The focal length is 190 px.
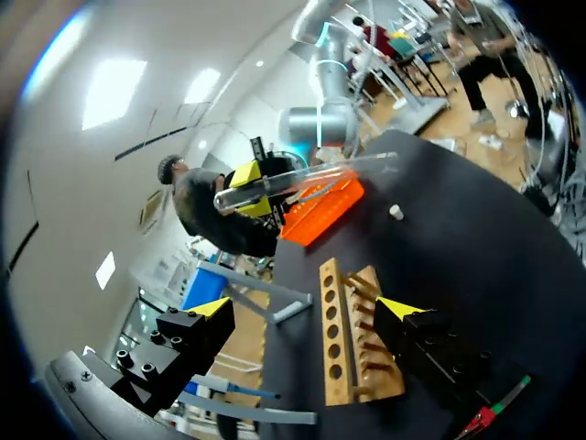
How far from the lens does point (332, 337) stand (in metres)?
0.243

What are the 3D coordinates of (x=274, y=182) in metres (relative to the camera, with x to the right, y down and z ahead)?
(-0.027, -0.045, 0.185)

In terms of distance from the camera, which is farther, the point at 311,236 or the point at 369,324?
the point at 311,236

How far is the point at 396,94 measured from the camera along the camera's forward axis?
9.009 ft

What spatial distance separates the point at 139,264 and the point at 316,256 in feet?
16.323

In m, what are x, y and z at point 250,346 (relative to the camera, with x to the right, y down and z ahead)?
(-0.660, 1.488, 2.103)

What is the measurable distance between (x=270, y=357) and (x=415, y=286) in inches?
16.14

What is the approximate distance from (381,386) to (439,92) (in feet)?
10.021

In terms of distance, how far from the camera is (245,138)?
4773 millimetres

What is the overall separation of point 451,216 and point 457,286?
0.407 ft

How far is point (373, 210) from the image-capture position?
45.8 centimetres

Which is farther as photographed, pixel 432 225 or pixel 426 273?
pixel 432 225

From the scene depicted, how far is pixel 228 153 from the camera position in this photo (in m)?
5.002

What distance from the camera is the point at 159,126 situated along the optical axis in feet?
6.262

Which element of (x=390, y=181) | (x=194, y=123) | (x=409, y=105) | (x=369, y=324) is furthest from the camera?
(x=194, y=123)

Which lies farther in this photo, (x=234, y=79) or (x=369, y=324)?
(x=234, y=79)

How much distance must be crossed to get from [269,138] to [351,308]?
5.213 meters

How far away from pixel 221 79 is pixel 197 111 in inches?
29.01

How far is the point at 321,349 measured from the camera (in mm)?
334

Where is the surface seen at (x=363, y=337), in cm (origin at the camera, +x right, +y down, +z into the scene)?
(10.0, 17.5, 26.8)

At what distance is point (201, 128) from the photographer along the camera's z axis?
3.285 metres

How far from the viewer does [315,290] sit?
1.538 feet

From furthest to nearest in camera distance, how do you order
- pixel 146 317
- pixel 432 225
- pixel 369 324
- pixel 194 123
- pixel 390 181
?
pixel 146 317 → pixel 194 123 → pixel 390 181 → pixel 432 225 → pixel 369 324
